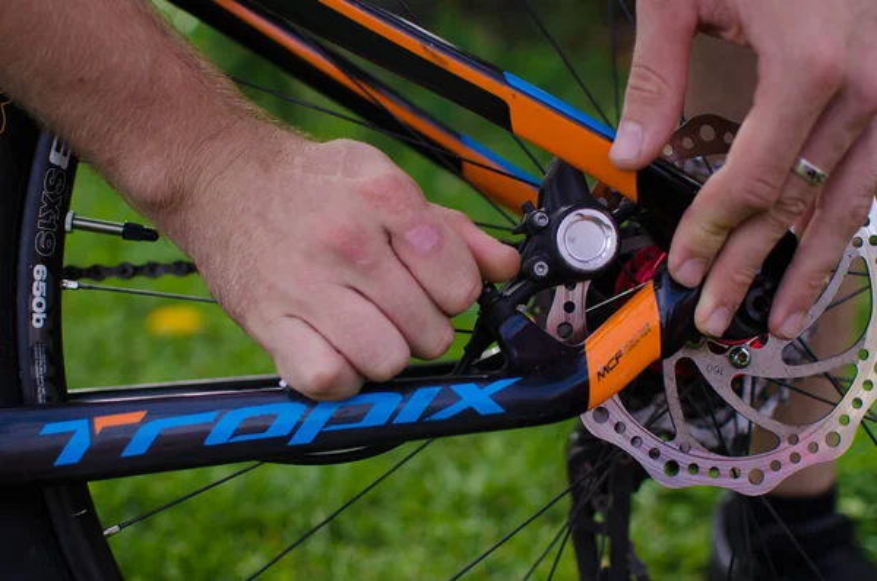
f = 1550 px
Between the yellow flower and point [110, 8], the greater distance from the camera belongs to the yellow flower.
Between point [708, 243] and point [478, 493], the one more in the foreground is point [708, 243].
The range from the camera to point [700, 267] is 47 cm.
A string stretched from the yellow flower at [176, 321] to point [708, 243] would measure 54 cm.
